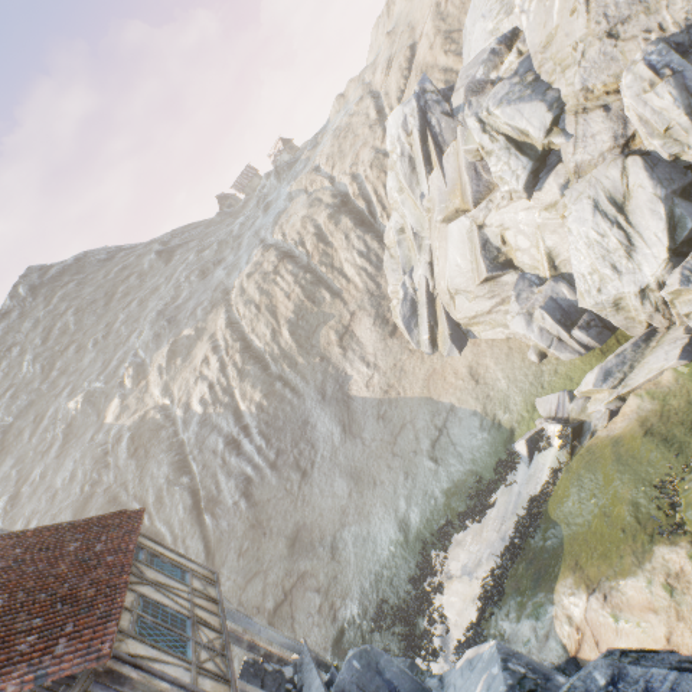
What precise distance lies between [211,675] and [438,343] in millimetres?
22020

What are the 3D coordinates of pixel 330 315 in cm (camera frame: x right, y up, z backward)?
(-122, 279, -3896)

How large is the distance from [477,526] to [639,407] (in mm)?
8684

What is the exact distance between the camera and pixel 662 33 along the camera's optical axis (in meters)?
15.6

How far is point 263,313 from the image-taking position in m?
45.1

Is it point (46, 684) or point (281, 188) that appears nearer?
point (46, 684)

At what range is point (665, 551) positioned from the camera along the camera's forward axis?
12675 mm

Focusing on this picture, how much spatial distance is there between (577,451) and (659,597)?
6682mm

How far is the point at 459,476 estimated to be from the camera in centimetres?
2349

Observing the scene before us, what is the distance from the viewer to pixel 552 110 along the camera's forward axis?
19.5 meters

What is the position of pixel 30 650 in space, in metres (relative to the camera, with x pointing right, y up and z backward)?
(-5.48, -5.26, -8.76)

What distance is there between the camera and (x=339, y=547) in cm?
2758

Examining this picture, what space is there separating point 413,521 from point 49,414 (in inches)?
2578

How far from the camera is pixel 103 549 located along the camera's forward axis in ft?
41.2

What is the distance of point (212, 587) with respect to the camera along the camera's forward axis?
14.3m

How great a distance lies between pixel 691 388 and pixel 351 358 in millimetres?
23161

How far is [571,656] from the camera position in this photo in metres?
13.7

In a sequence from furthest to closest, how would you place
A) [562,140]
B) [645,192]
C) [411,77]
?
[411,77]
[562,140]
[645,192]

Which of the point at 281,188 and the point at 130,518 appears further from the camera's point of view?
the point at 281,188

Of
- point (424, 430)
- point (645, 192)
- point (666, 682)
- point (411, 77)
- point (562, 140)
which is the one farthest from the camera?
point (411, 77)

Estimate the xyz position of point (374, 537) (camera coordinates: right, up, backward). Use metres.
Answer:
(1.58, -10.23, -26.13)

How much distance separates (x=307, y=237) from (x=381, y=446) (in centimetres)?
2419

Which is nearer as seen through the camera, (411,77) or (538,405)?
(538,405)
